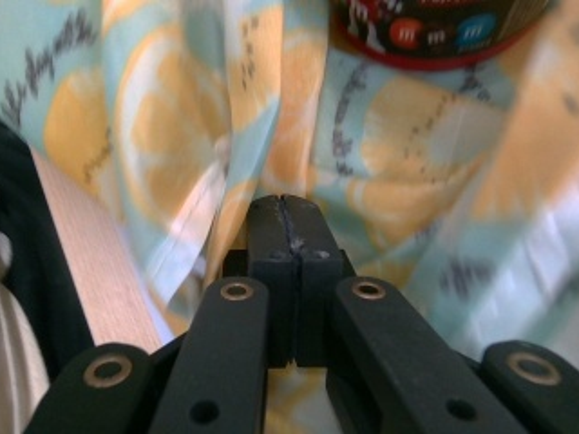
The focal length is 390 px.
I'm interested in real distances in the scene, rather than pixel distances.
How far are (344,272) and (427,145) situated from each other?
57 millimetres

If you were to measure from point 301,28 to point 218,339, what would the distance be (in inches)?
3.87

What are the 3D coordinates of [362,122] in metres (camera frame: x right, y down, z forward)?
(0.022, -0.029, 0.124)

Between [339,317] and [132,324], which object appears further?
[132,324]

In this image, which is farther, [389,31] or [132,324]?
[132,324]

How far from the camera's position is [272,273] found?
0.253 feet

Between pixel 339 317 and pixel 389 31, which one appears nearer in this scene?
pixel 339 317

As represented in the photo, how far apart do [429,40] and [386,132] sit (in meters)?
0.027

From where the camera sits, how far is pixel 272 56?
11.2cm

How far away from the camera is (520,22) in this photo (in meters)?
0.110

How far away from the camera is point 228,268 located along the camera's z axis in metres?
0.093

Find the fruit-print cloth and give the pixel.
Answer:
(172, 116)

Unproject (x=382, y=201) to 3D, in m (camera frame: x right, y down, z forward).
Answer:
(0.028, -0.005, 0.121)

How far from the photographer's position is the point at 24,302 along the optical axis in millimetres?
189

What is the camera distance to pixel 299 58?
120mm

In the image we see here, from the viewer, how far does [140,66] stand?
0.118 metres

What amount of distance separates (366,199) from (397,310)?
6.0cm

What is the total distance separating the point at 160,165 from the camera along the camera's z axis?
0.375 ft
